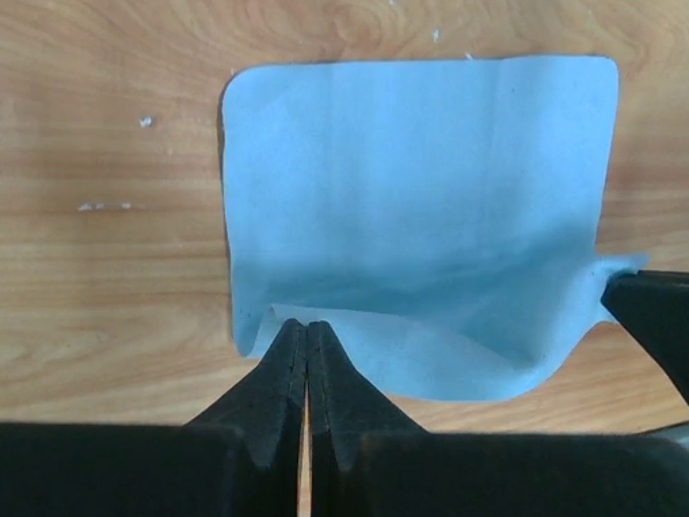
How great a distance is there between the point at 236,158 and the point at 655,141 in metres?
0.160

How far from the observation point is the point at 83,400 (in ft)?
0.516

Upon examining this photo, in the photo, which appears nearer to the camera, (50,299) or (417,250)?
(50,299)

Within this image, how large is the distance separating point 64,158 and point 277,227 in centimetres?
5.8

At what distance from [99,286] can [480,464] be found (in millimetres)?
136

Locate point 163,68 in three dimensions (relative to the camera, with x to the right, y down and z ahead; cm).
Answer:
(-4.4, -4.6, 13.8)

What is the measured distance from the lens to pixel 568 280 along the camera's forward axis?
194mm

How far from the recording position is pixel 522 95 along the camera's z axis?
0.187 metres

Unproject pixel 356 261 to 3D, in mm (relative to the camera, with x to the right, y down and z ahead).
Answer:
(3, 1, 181)

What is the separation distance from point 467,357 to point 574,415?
10.9cm

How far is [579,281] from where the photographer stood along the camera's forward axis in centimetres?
19.3

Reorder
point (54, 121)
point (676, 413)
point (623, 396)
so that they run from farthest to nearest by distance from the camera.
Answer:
1. point (676, 413)
2. point (623, 396)
3. point (54, 121)

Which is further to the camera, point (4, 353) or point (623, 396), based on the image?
point (623, 396)

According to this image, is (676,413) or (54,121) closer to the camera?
(54,121)

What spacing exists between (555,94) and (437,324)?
84 mm

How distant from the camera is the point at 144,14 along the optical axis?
0.434 ft

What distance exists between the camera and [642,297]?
184 millimetres

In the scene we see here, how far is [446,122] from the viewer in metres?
0.178

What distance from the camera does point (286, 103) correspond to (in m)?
0.153

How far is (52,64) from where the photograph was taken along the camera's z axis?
127 millimetres

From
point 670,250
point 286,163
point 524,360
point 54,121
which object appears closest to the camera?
point 54,121

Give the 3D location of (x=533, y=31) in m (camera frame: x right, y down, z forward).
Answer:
(0.057, -0.069, 0.181)

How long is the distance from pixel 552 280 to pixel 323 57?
0.341ft
